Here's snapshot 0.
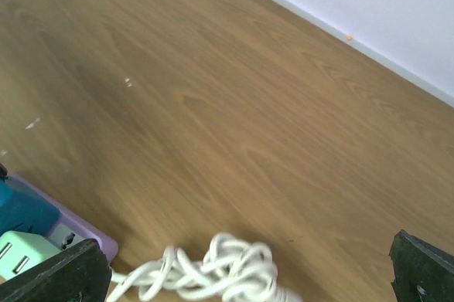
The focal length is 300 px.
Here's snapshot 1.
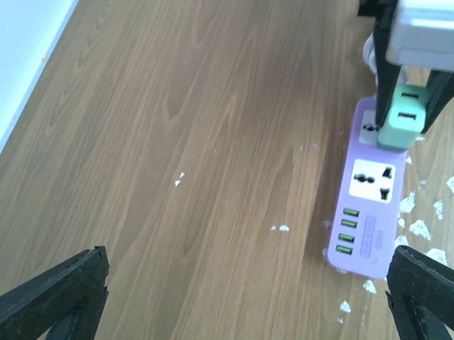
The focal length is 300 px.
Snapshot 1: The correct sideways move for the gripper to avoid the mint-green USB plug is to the left.
